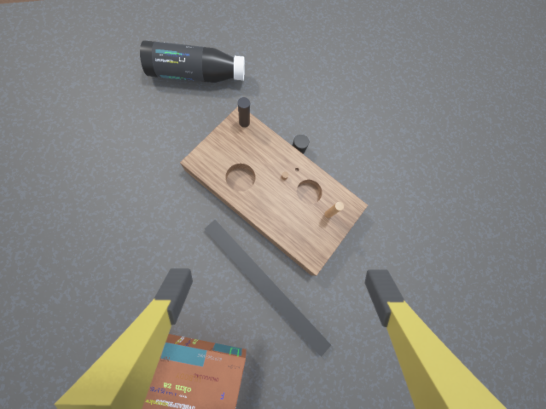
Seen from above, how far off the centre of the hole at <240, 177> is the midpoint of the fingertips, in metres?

0.120

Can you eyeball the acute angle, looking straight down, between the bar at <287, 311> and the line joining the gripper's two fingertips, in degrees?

46

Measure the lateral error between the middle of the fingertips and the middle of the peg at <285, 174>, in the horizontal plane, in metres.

0.123

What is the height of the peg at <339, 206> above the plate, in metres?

0.042

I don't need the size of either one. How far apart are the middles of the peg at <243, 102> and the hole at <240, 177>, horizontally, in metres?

0.077

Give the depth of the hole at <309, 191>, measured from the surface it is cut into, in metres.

0.014

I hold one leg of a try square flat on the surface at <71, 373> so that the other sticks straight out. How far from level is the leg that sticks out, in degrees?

90

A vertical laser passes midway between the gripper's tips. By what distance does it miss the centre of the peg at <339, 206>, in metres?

0.109

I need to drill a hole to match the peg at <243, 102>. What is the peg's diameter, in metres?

0.015

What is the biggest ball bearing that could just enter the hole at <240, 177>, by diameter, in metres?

0.037

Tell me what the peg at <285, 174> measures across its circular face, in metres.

0.008

